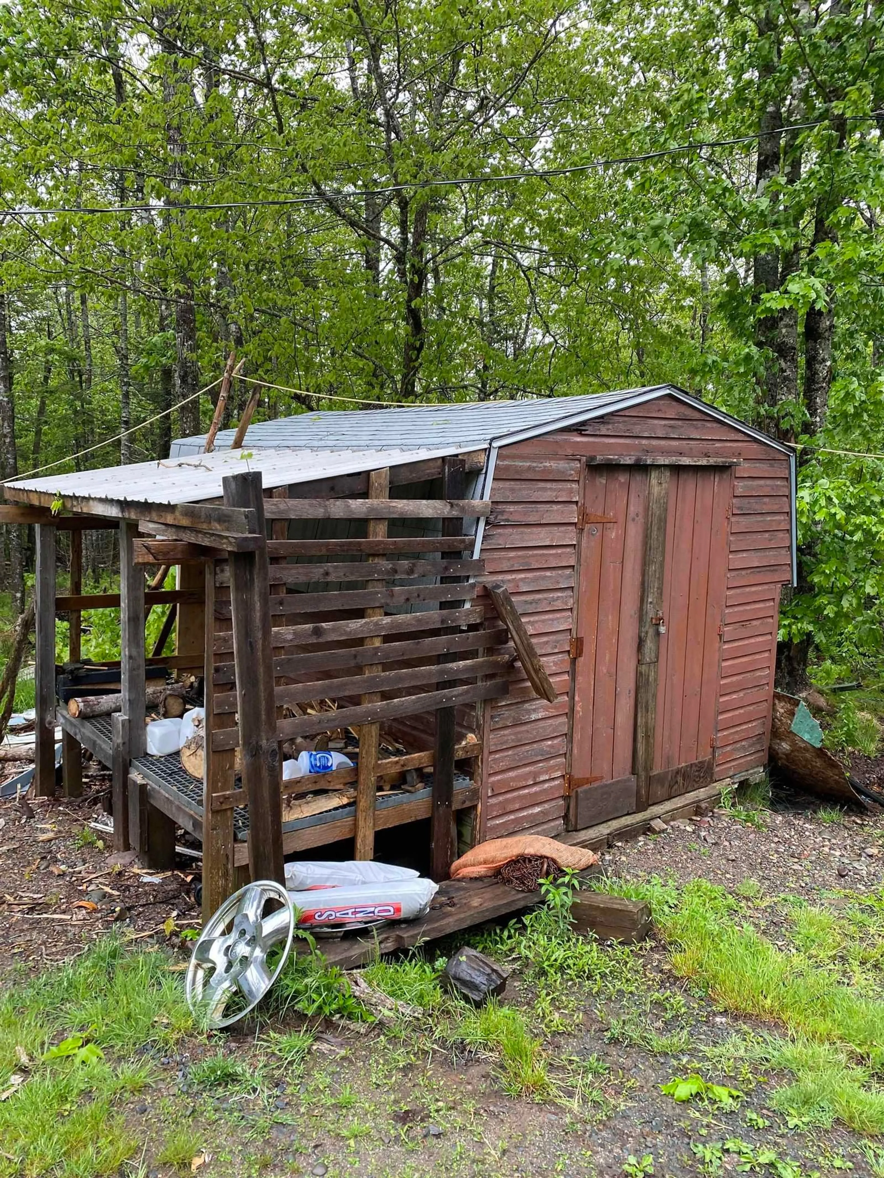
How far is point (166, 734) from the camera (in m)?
5.730
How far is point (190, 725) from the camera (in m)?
5.598
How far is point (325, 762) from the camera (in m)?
4.805
